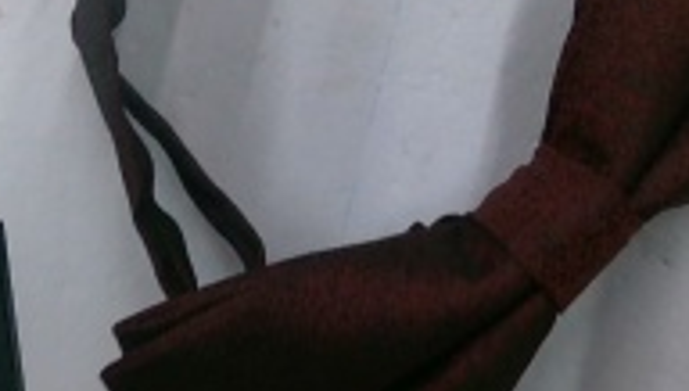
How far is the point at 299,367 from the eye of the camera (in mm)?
90

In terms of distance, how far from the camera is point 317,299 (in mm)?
91

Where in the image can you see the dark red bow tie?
[479, 321]

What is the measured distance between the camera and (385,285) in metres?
0.098

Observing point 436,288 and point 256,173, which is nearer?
point 436,288

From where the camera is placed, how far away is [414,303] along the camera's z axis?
9.8 cm

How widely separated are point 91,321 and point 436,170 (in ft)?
0.209

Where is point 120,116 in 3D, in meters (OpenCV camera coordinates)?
(-0.040, -0.014, 0.136)

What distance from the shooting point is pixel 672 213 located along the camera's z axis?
4.95 inches

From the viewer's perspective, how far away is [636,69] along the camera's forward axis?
4.11 inches

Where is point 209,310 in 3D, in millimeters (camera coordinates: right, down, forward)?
(-15, 13, 85)

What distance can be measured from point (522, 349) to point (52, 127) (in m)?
0.089

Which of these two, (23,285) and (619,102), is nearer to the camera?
(619,102)

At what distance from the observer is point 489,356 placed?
0.101 m

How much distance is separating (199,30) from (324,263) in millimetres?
62

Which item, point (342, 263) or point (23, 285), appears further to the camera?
point (23, 285)

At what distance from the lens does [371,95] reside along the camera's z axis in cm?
13.2
